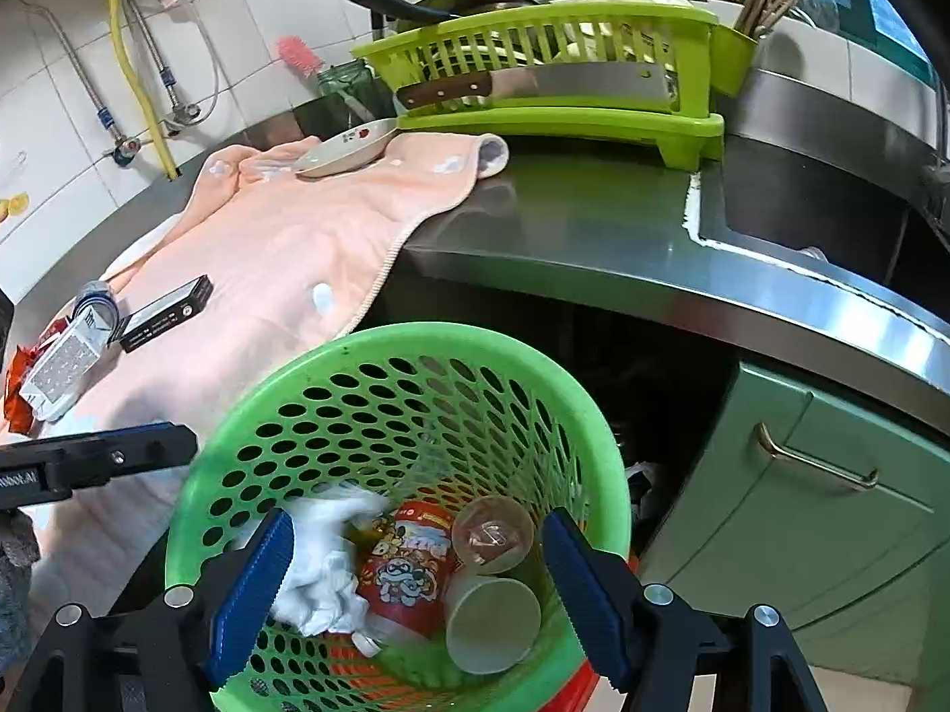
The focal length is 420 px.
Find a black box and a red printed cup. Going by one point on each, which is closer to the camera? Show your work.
Black box: at (167, 316), depth ≈ 33.0 cm
Red printed cup: at (409, 575), depth ≈ 28.7 cm
Comparison: 28.7 < 33.0
Answer: red printed cup
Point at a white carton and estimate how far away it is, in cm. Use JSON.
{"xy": [66, 370], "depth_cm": 29.3}
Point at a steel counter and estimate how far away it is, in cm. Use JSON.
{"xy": [584, 232], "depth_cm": 26.3}
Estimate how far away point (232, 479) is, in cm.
27.5
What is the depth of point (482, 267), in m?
0.285
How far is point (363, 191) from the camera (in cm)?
38.3
